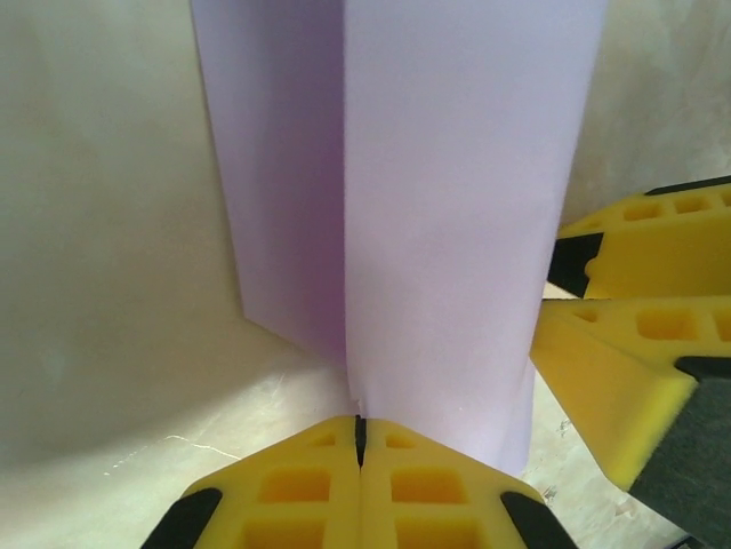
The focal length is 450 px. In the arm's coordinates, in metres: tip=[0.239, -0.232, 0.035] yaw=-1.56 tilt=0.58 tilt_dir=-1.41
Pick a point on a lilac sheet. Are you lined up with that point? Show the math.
Lilac sheet: pixel (442, 148)
Spot straight below the gripper: (311, 387)
Error right in the image ≈ 0.017 m
Error up in the image ≈ 0.059 m
Image right, in the arm's axes = (cos(yaw), sin(yaw)) = (cos(-1.56), sin(-1.56)) = (0.011, -1.000)
Image up, in the arm's axes = (-sin(yaw), cos(yaw)) = (1.000, 0.011)
Move = error right · image right + error up · image up = 0.017 · (0.011, -1.000) + 0.059 · (1.000, 0.011) = (0.059, -0.016) m
New position = tip + move = (0.239, -0.232) + (0.059, -0.016) = (0.298, -0.248) m
Length of the move = √(0.059² + (-0.016)²) = 0.061 m
Lined up (within 0.02 m)? 0.061 ≥ 0.02, so no
